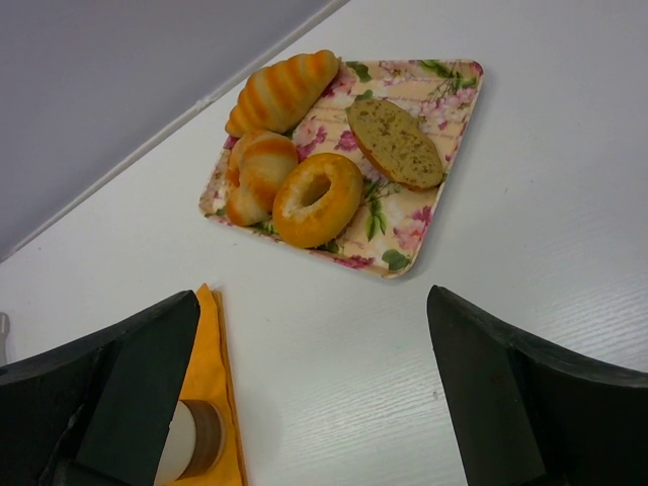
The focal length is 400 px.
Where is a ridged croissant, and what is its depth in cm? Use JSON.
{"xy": [261, 161], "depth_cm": 40.3}
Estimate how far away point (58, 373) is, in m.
0.075
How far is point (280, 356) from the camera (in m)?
0.377
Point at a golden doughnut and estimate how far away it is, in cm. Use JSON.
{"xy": [318, 199], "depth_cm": 36.4}
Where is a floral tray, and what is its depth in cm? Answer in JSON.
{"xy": [381, 242], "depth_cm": 35.8}
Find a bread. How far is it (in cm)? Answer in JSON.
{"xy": [279, 93], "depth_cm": 43.0}
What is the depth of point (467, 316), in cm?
11.0
